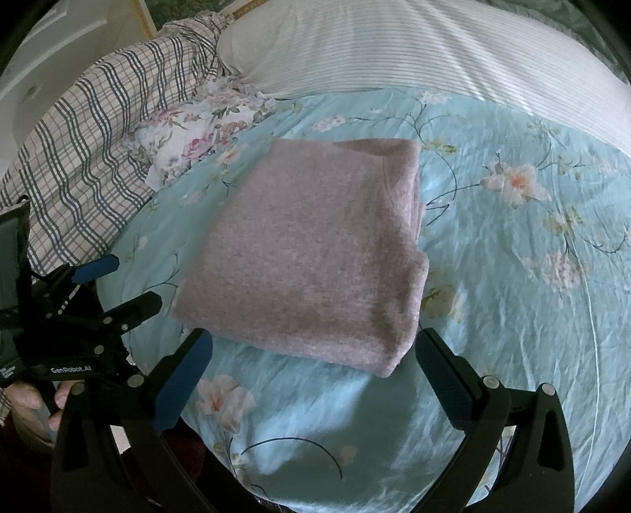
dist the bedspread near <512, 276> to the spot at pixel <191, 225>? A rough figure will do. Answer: Around 45cm
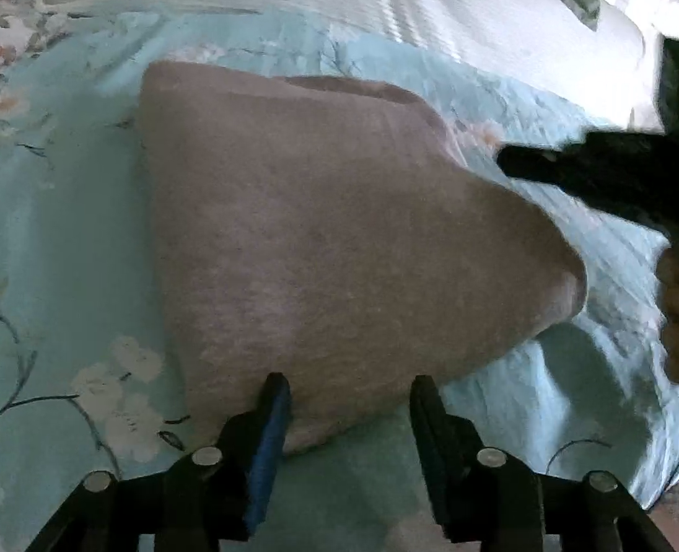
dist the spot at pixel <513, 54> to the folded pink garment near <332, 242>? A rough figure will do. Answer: Around 71cm
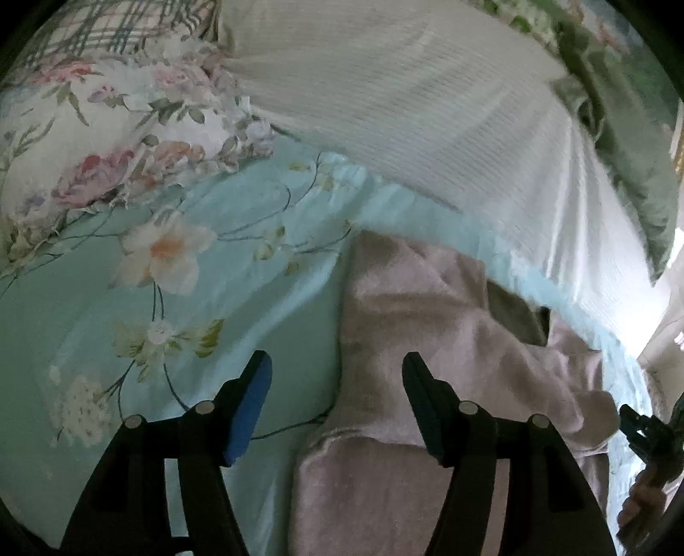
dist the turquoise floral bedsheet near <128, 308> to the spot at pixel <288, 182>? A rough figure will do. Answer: Around 23cm
